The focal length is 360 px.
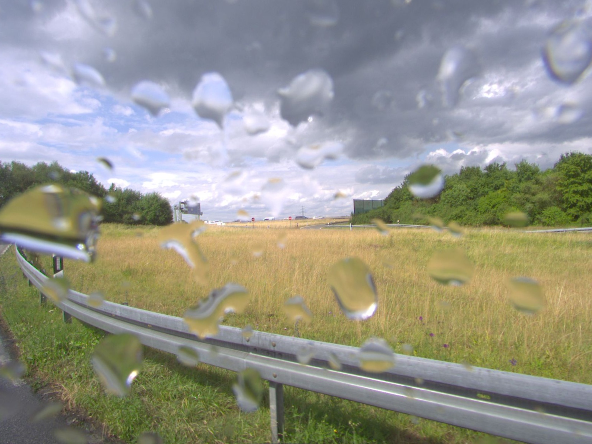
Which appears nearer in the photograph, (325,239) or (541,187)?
(325,239)

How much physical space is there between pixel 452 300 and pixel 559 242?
72.3ft

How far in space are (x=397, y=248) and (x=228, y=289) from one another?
52.9ft

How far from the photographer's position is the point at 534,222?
48.4m

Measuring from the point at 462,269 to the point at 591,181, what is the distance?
39.3 meters

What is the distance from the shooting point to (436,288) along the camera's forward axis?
1070 cm

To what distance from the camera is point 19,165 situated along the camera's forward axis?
2419 inches

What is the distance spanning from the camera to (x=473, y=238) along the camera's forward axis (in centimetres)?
2909

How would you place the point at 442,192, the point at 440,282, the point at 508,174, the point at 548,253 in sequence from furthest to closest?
1. the point at 442,192
2. the point at 508,174
3. the point at 548,253
4. the point at 440,282

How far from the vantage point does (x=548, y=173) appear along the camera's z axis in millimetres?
52299

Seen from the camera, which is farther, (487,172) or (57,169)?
(57,169)

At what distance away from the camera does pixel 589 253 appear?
21.2m

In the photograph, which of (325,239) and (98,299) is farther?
(325,239)

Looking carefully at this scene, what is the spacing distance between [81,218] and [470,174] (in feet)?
233

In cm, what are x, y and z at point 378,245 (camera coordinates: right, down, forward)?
(530, 147, 2370)

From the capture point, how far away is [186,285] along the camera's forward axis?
9.06 m

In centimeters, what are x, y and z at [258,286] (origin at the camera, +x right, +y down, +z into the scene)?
(-92, 153, 884)

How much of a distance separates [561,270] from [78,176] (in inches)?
2897

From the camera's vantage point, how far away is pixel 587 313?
7616 millimetres

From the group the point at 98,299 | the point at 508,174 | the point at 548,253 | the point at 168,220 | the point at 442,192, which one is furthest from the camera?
the point at 168,220

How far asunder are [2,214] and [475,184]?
75.9m

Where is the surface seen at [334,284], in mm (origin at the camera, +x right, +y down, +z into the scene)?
(1092, 1718, 10366)

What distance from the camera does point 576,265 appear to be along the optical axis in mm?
17278
